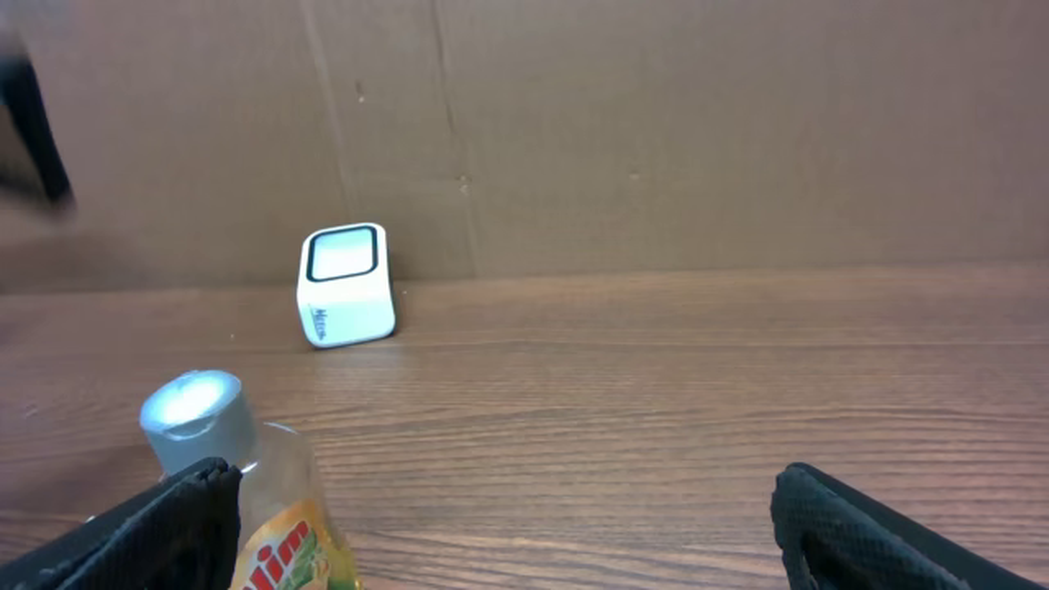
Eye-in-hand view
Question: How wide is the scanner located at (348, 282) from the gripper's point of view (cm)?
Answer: 8.9

